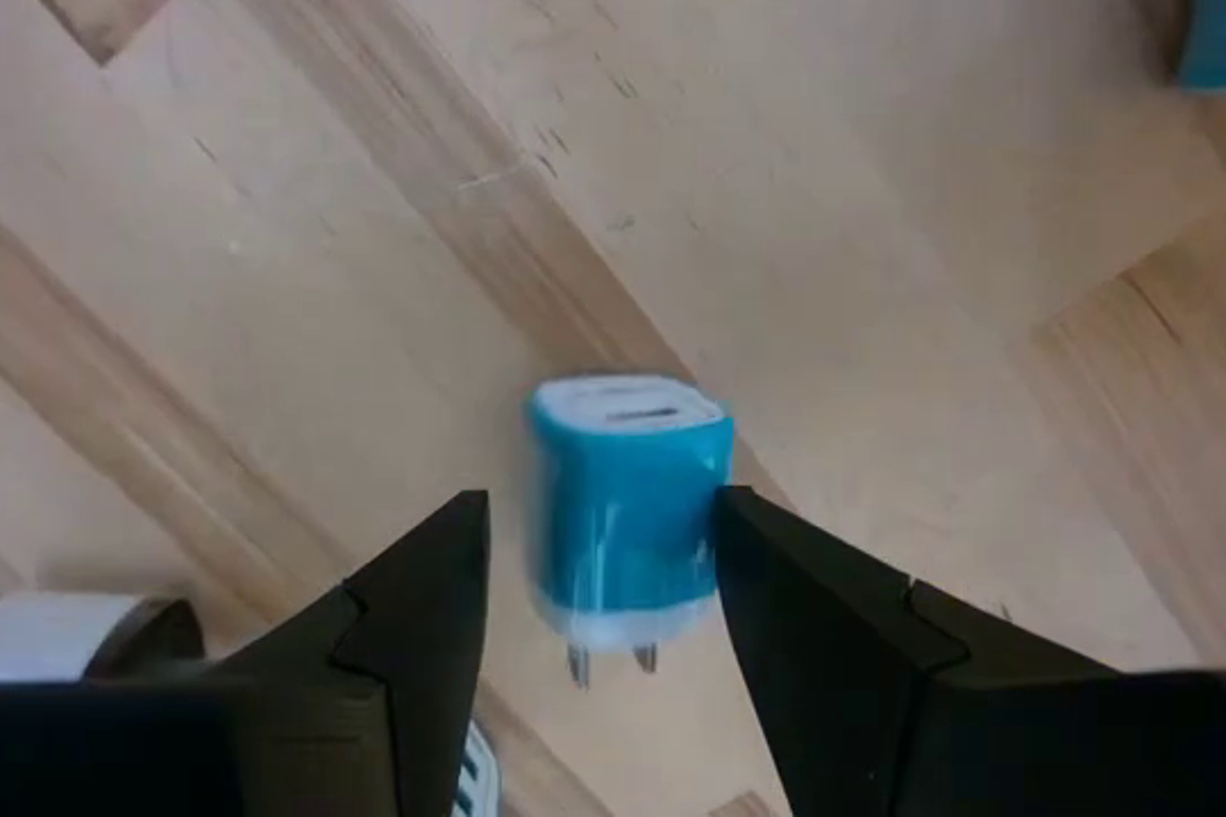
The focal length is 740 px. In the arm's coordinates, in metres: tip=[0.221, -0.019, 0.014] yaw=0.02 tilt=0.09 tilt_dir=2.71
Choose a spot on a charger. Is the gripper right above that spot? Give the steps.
Charger: pixel (625, 500)
Spot straight below the gripper: (620, 527)
Error right in the image: about 0.000 m
Error up in the image: about 0.004 m
Image right, in the arm's axes = (cos(yaw), sin(yaw)) = (cos(0.02), sin(0.02)) = (1.000, 0.020)
Image up, in the arm's axes = (-sin(yaw), cos(yaw)) = (-0.020, 1.000)
Move = error right * image right + error up * image up = 0.000 * (1.000, 0.020) + 0.004 * (-0.020, 1.000) = (0.000, 0.004) m
Goal = tip + move = (0.221, -0.019) + (0.000, 0.004) = (0.221, -0.015) m
Length of the move = sqrt(0.000^2 + 0.004^2) = 0.004 m
Lined up (within 0.02 m)? 0.004 < 0.02, so yes
